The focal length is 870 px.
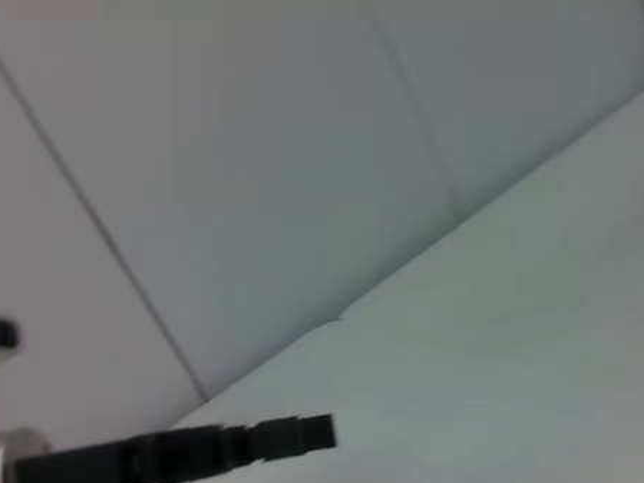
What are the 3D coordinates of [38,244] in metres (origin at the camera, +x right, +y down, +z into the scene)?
(-0.260, 0.003, 0.827)

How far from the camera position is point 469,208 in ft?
3.448

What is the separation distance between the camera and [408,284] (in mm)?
923

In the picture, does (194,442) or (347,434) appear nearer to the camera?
(194,442)

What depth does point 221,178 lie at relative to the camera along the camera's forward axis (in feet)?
2.969

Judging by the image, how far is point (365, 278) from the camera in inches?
38.92

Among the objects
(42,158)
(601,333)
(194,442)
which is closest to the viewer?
(194,442)

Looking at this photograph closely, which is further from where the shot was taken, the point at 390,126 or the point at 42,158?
the point at 390,126

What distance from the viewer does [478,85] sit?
104.4 cm

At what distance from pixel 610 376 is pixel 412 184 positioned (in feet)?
1.556

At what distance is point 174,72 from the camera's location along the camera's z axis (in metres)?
0.875

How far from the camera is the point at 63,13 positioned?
2.698 ft

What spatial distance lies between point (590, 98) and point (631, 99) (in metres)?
0.068

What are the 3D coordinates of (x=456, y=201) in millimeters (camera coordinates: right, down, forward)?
(163, -49, 1042)

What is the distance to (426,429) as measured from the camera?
0.628 meters

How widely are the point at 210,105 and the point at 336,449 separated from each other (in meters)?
0.396

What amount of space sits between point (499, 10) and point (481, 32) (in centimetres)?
3.8

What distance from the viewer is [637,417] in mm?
516

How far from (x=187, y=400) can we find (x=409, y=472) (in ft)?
1.221

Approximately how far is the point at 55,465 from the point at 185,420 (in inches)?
19.76

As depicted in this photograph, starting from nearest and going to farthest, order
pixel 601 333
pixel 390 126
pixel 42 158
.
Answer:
pixel 601 333, pixel 42 158, pixel 390 126

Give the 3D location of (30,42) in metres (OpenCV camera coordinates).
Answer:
(-0.259, -0.177, 0.811)
